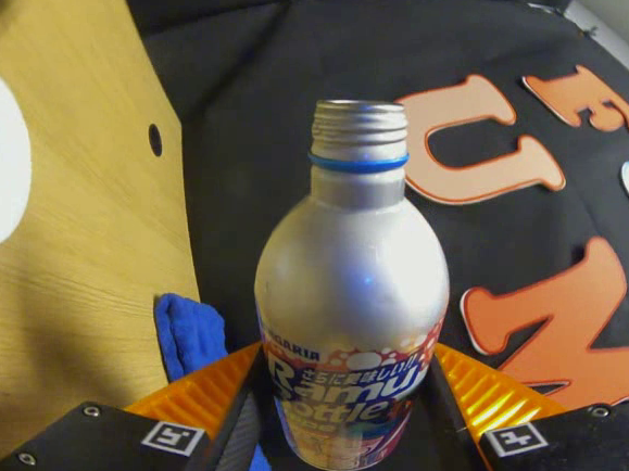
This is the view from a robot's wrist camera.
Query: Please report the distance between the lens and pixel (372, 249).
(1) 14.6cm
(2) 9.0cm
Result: (2) 9.0cm
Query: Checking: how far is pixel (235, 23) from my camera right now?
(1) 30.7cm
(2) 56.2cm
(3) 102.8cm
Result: (2) 56.2cm
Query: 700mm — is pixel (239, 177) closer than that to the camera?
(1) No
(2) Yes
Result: (2) Yes
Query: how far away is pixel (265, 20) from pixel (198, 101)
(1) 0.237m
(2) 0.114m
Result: (1) 0.237m
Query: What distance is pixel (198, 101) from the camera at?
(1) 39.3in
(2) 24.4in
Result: (2) 24.4in
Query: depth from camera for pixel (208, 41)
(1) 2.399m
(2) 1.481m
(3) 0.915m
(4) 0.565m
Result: (4) 0.565m
